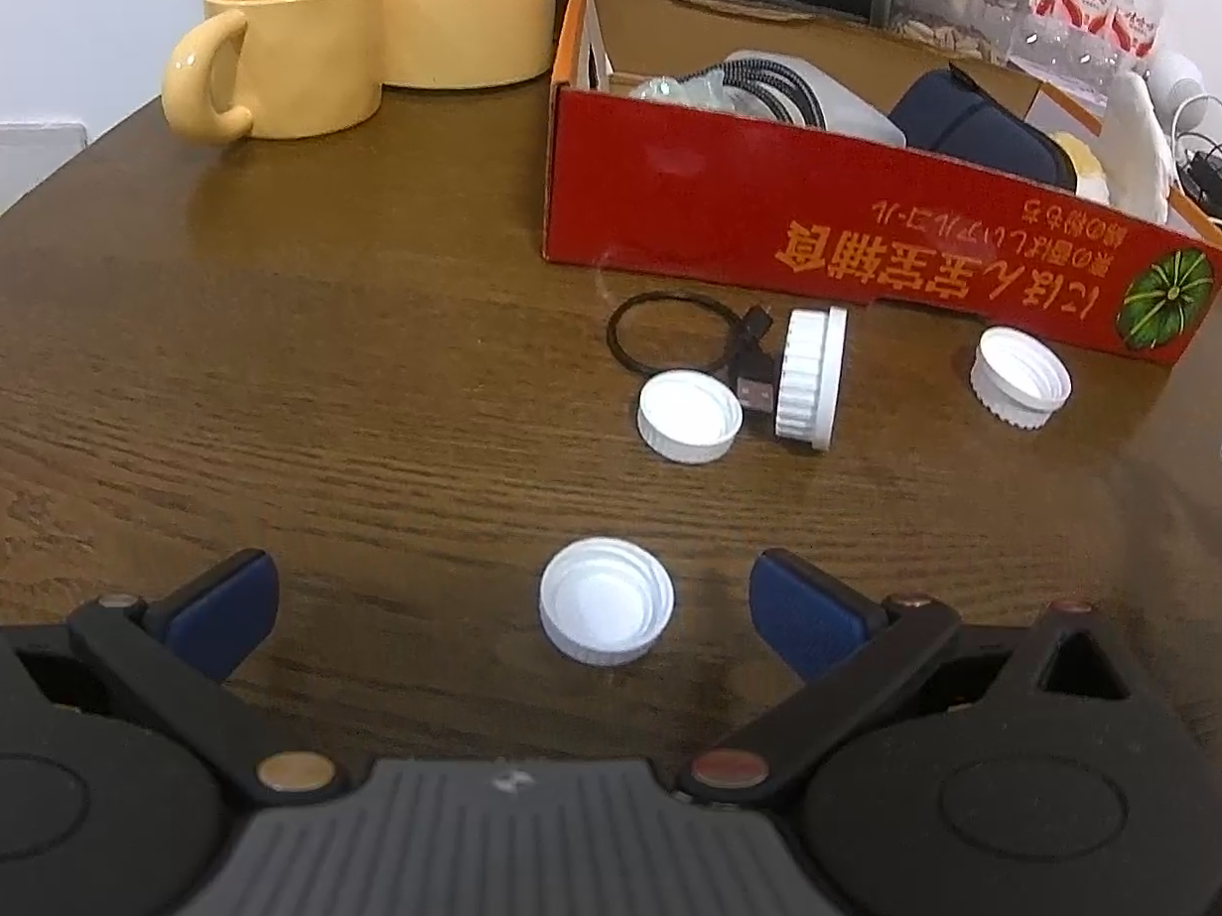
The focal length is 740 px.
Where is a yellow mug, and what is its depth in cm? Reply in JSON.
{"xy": [285, 53], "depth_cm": 32.9}
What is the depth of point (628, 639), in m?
0.153
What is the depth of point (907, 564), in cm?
18.1
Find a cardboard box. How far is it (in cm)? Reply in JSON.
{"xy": [649, 187], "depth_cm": 25.1}
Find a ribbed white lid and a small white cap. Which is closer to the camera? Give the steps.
Ribbed white lid: pixel (815, 339), depth ≈ 19.3 cm
Small white cap: pixel (606, 599), depth ≈ 16.0 cm
Depths: 16.0 < 19.3
Closer to the camera: small white cap
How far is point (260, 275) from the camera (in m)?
0.267
